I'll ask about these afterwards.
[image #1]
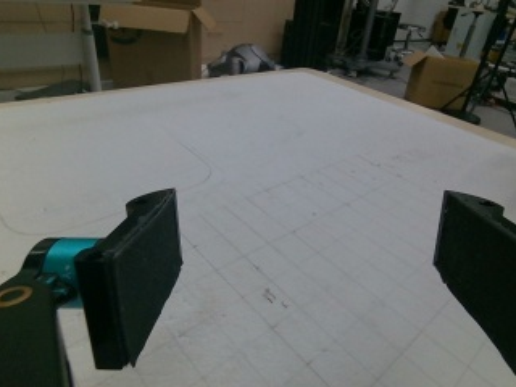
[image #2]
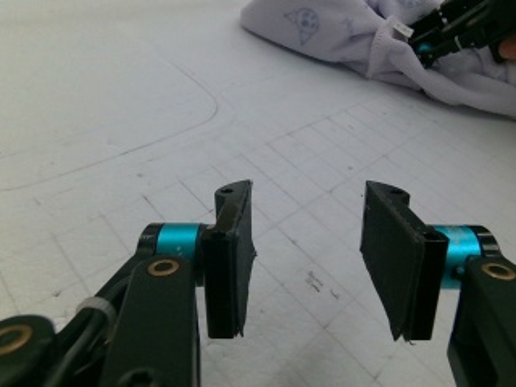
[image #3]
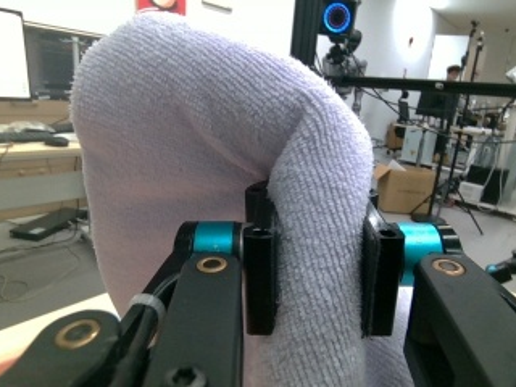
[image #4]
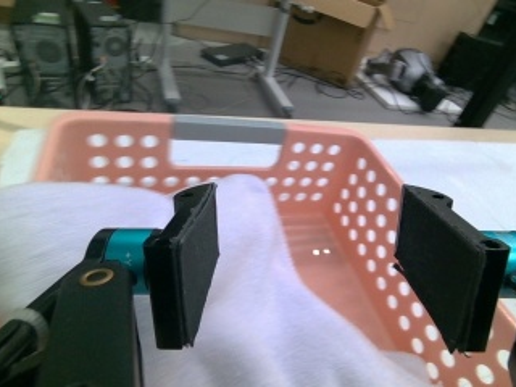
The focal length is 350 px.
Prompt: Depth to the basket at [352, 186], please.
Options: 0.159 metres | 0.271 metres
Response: 0.271 metres

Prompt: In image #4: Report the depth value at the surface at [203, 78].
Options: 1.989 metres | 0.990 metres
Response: 1.989 metres

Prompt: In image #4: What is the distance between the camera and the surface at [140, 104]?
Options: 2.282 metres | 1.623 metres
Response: 1.623 metres

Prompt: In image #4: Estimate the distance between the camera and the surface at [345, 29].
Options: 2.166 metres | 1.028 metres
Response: 2.166 metres

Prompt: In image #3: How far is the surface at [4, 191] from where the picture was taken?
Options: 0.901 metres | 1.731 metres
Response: 1.731 metres

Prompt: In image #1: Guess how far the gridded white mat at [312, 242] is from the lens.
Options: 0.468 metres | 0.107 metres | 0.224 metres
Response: 0.224 metres

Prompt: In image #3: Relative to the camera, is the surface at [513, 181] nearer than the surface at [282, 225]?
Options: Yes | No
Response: No

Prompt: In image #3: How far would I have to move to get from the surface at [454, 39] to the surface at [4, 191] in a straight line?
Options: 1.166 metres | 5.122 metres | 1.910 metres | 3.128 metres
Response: 5.122 metres

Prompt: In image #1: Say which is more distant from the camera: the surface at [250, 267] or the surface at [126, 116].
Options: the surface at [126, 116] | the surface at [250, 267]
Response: the surface at [126, 116]

